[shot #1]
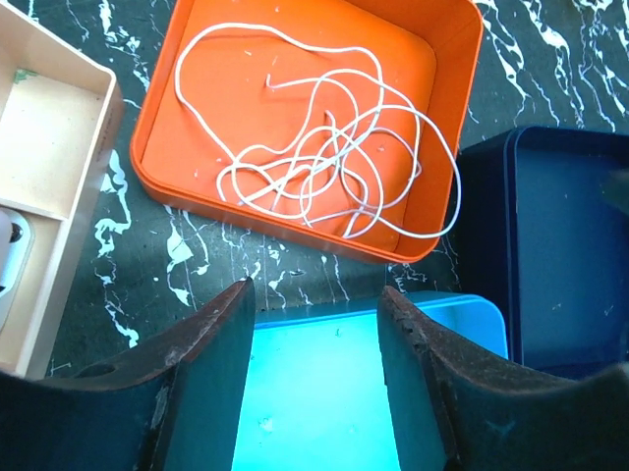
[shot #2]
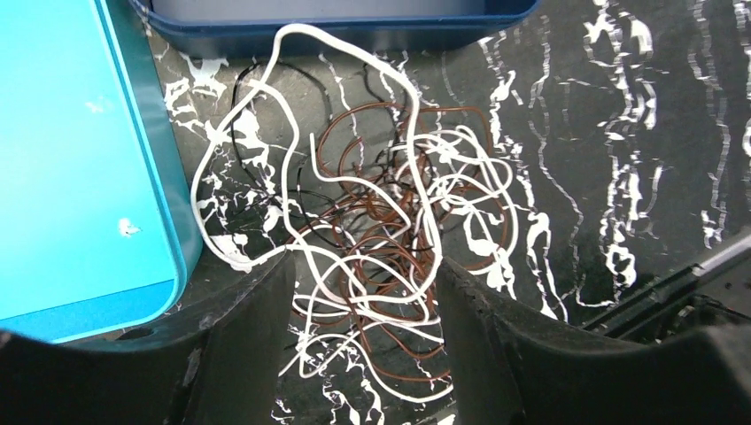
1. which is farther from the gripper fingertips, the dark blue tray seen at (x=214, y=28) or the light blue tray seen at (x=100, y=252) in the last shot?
The light blue tray.
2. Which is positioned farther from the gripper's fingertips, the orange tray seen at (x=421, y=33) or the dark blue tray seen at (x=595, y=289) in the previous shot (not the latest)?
The dark blue tray.
